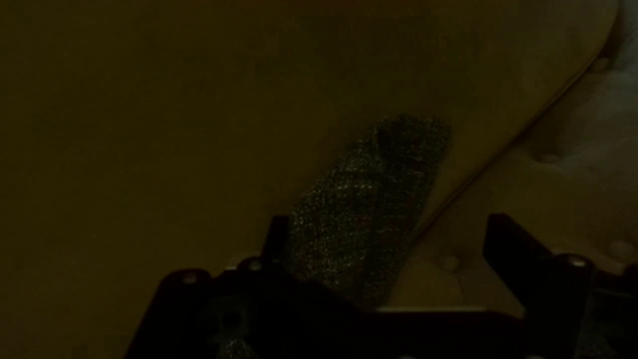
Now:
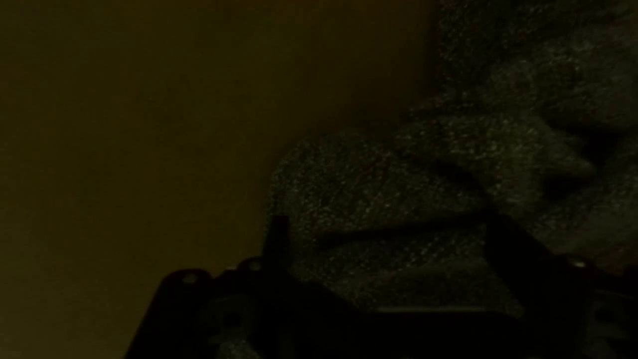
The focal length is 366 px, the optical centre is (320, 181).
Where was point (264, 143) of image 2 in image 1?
[86, 94]
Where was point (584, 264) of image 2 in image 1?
on the gripper
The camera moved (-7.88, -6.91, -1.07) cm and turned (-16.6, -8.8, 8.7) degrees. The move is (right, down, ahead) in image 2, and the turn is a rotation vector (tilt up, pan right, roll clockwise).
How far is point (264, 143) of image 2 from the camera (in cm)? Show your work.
In image 1: (86, 94)
Lens distortion: small
Without the rotation = (86, 94) rotated by (16.6, 8.8, -8.7) degrees = (122, 19)
Shift in x = 122 - 264 = -142 px
Pixels from centre = 122 - 320 = -198 px
Depth = (focal length · move right - pixels from centre · move ahead) / shift = (366 · (-7.88) - (-198) · (-1.07)) / (-142) = (-2884.08 - 211.86) / (-142) = -3095.94 / (-142) = 21.8 cm
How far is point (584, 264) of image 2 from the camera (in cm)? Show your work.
In image 1: it moves with the camera, so can't triangulate
Estimated depth ≈ 11.5 cm
